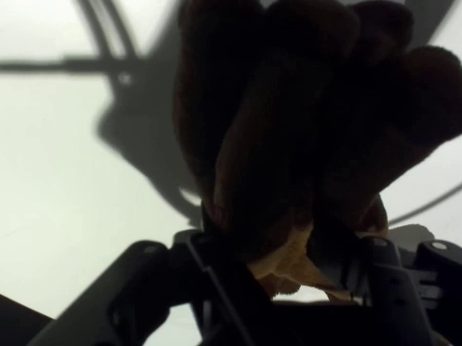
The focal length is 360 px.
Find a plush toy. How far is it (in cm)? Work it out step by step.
Pixel: (316, 108)
Endpoints: (180, 145), (436, 148)
Apparent size = √((436 − 180)² + (148 − 145)²) = 256 px
Real size ≈ 7.9 cm
Distance from the camera = focal length × real size ÷ apparent size = 360 × 7.9 ÷ 256 = 11.1 cm
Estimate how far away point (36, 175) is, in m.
0.171
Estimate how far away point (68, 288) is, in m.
0.231
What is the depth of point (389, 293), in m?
0.090
